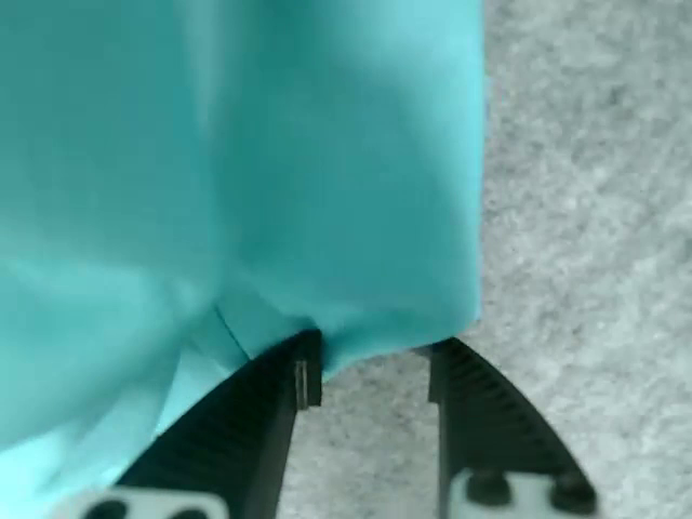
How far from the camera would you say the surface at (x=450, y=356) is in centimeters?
11.6cm
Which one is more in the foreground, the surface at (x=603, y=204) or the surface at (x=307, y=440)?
the surface at (x=603, y=204)
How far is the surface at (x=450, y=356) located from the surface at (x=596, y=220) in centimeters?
4.5cm
